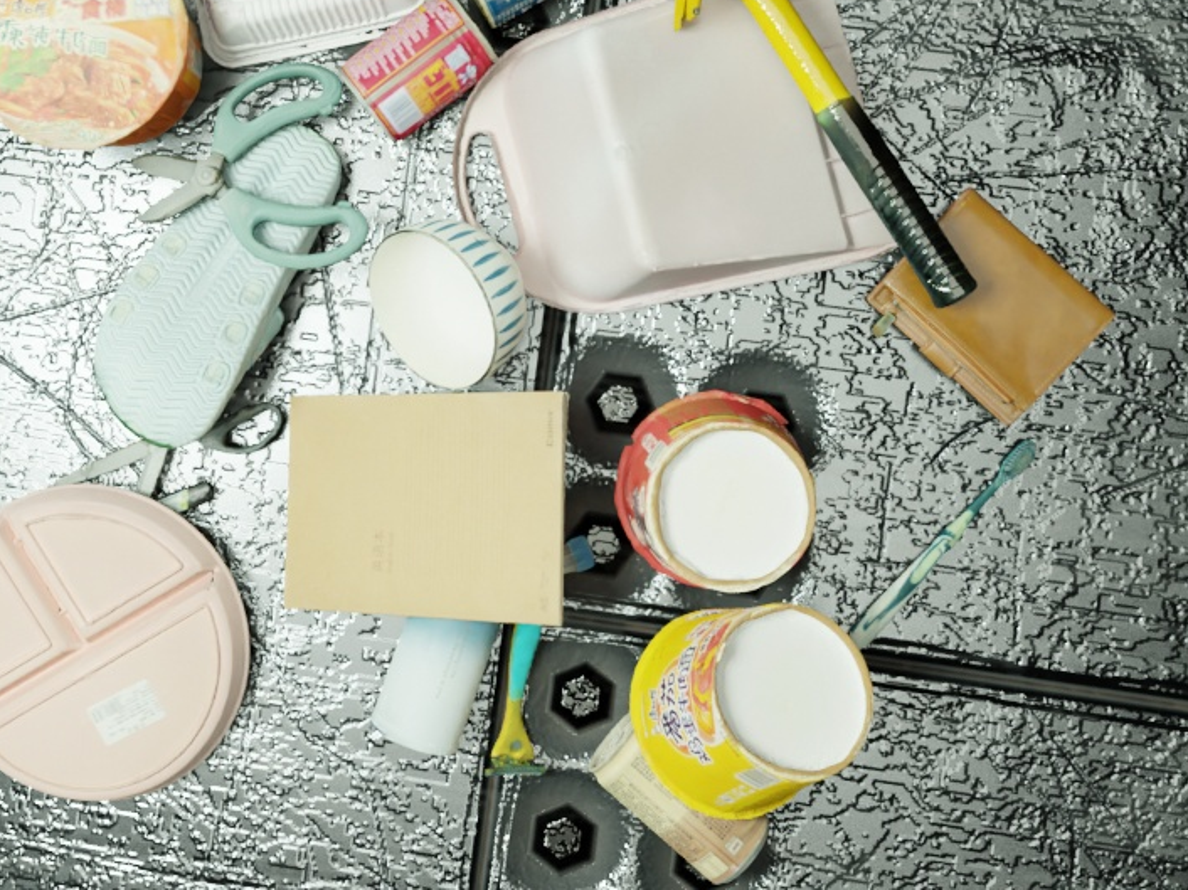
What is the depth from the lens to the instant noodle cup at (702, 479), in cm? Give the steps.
Edge pixels: (717, 389), (717, 591)
True size parallel to the image plane ~ 13.4 cm
Apparent size = 591 - 389 = 202 px
Focal length ~ 1540 px
Depth = focal length * true size / apparent size = 1540 * 13.4 / 202 = 102.2 cm
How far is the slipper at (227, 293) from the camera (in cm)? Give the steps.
Edge pixels: (317, 132), (120, 422)
True size parallel to the image plane ~ 24.3 cm
Apparent size = sqrt((317 - 120)**2 + (422 - 132)**2) = 351 px
Depth = focal length * true size / apparent size = 1540 * 24.3 / 351 = 106.6 cm
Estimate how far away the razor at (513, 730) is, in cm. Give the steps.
Edge pixels: (516, 624), (519, 774)
True size parallel to the image plane ~ 10.4 cm
Apparent size = sqrt((519 - 516)**2 + (774 - 624)**2) = 150 px
Depth = focal length * true size / apparent size = 1540 * 10.4 / 150 = 106.8 cm
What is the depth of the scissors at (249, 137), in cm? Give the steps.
Edge pixels: (142, 219), (365, 219)
True size parallel to the image plane ~ 15.2 cm
Apparent size = 365 - 142 = 223 px
Depth = focal length * true size / apparent size = 1540 * 15.2 / 223 = 105.0 cm
